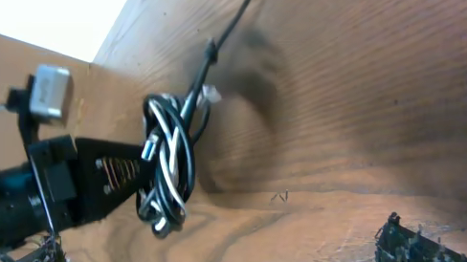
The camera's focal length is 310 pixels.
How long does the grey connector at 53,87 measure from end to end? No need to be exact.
about 2 inches

